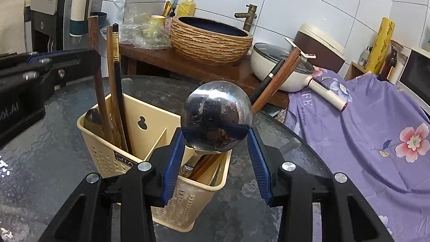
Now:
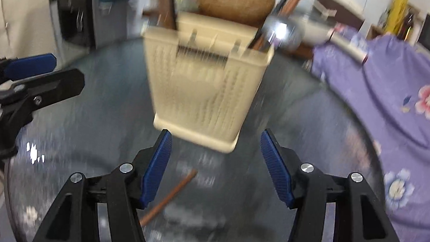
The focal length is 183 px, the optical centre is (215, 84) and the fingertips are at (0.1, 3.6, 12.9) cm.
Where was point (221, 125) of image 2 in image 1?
[175, 214]
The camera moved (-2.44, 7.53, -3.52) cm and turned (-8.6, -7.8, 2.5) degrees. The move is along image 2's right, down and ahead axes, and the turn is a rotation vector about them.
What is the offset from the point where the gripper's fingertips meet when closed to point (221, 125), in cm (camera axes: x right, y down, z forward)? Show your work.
In image 1: (175, 214)
Lens distortion: too large to triangulate
Depth ≈ 23.4 cm
Right of the camera = (x − centre x) × depth / focal length = (221 − 215) × 23.4 / 183 = 0.8 cm
Down from the camera = (y − centre y) × depth / focal length = (125 − 84) × 23.4 / 183 = 5.2 cm
Offset = (right, down, depth) − fingertips = (0.8, 5.2, 23.4) − (0.1, 3.6, 12.9) = (0.7, 1.6, 10.5) cm
Between the fingers? no
